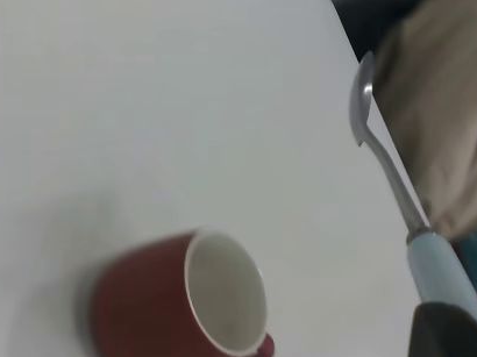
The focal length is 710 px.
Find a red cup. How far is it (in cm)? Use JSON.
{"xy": [178, 307], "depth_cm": 39.3}
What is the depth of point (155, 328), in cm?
40.2
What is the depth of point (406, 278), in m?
0.839
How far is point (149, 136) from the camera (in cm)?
56.3
